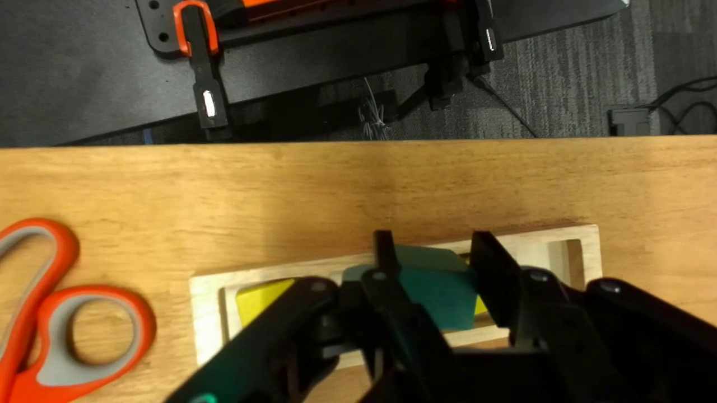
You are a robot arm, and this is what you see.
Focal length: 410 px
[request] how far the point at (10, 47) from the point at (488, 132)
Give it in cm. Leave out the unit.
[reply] 111.9
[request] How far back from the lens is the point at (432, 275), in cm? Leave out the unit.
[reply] 15.2
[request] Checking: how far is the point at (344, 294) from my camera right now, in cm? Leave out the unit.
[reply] 12.5
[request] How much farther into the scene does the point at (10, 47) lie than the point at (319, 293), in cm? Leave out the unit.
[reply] 18.8
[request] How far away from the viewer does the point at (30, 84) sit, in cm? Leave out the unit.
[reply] 30.5
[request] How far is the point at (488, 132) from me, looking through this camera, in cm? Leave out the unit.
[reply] 121.9
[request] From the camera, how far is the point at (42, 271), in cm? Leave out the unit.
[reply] 17.7
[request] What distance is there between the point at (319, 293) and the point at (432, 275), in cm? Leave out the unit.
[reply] 5.3
